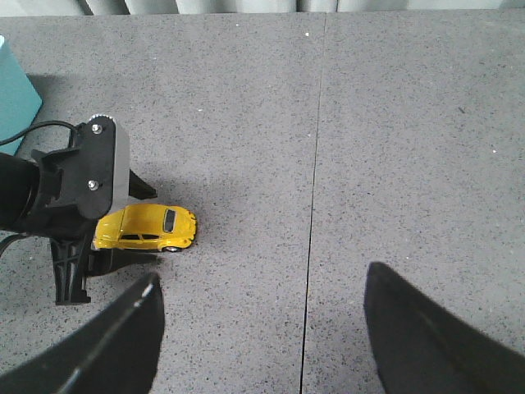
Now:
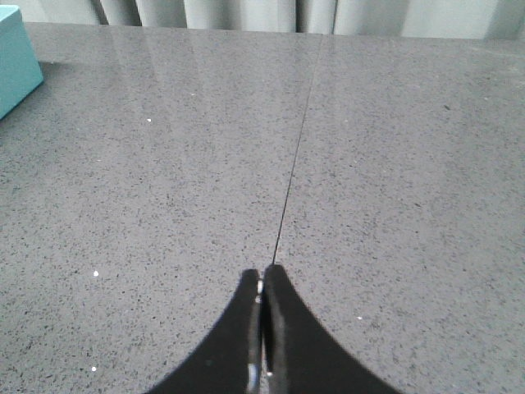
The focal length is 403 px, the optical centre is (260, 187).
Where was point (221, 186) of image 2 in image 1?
[246, 228]
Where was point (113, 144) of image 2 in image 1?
hidden
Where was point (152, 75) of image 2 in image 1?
[153, 86]
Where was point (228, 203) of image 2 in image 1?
[255, 248]
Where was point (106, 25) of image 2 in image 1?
[90, 15]
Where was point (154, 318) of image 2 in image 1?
[207, 379]
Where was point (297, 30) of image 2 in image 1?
[298, 9]
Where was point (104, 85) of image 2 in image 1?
[107, 104]
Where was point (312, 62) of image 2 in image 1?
[318, 56]
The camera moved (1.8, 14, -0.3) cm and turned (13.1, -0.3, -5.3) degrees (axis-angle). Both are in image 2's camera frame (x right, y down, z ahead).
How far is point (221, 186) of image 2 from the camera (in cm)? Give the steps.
Same point in image 1: (246, 228)
Lens distortion: small
Without the rotation = (246, 228) rotated by (-13.1, 0.3, 5.3) degrees = (239, 323)
Disparity in y = 323 - 186 = 137 px
Pixels from centre = 323 - 187 = 136 px
Depth = (focal length * move down - pixels from centre * move ahead) / disparity = (403 * 14 - 136 * (-0.3)) / 137 = (5642 - (-40.8)) / 137 = 5682.8 / 137 = 41.5 cm
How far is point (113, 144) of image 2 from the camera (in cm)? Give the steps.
Same point in image 1: hidden, so can't triangulate
Depth by eye: about 47.5 cm
